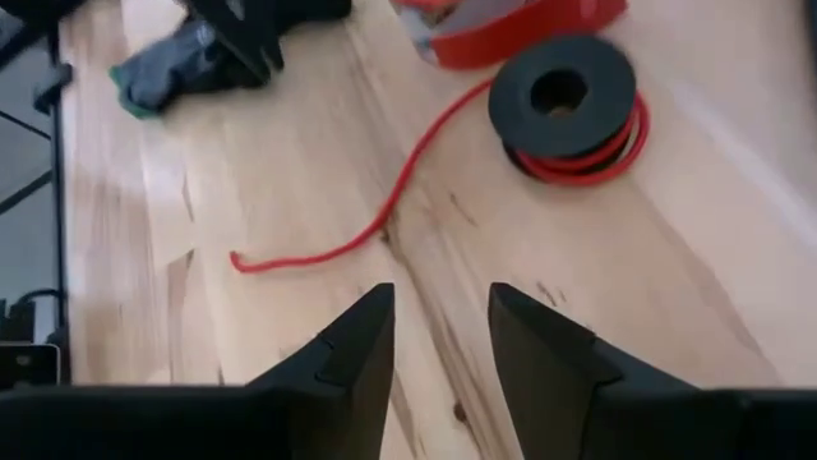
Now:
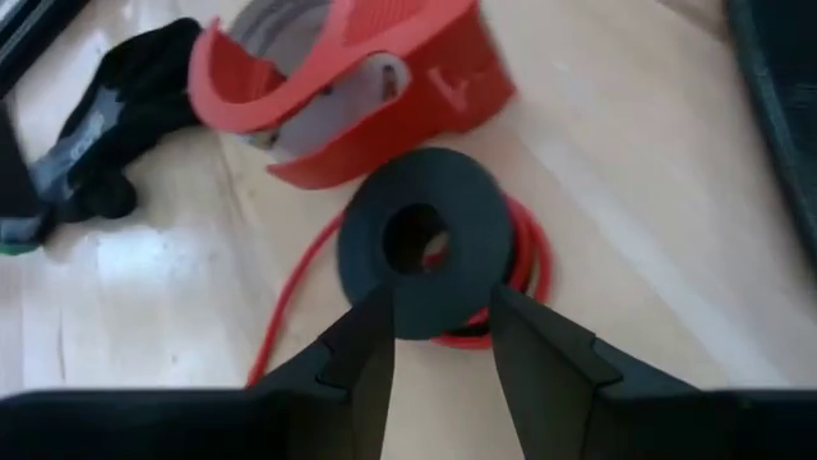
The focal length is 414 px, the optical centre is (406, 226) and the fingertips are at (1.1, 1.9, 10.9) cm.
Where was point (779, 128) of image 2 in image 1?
out of view
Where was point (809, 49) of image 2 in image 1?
out of view
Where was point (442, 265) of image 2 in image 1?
[572, 114]
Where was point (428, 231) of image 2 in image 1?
[569, 88]
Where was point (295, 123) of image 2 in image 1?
[469, 2]
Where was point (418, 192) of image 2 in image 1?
[565, 60]
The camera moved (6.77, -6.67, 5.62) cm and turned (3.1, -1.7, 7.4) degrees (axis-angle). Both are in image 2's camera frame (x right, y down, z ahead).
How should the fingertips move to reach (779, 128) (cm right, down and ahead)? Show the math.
Match in image 1: out of view, so can't triangulate
Depth ≈ 12.5 cm
Right of the camera = (x - centre x) * depth / focal length = (779 - 406) * 12.5 / 414 = 11.3 cm
Down from the camera = (y - centre y) * depth / focal length = (128 - 226) * 12.5 / 414 = -3.0 cm
Offset = (right, down, depth) - fingertips = (11.3, -3.0, 12.5) - (1.1, 1.9, 10.9) = (10.2, -4.9, 1.6) cm
Between the fingers? no
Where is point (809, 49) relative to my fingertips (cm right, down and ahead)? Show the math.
Match in image 1: out of view, so can't triangulate
Depth ≈ 12.6 cm
Right of the camera = (x - centre x) * depth / focal length = (809 - 406) * 12.6 / 414 = 12.3 cm
Down from the camera = (y - centre y) * depth / focal length = (49 - 226) * 12.6 / 414 = -5.4 cm
Offset = (right, down, depth) - fingertips = (12.3, -5.4, 12.6) - (1.1, 1.9, 10.9) = (11.2, -7.3, 1.7) cm
Between the fingers? no
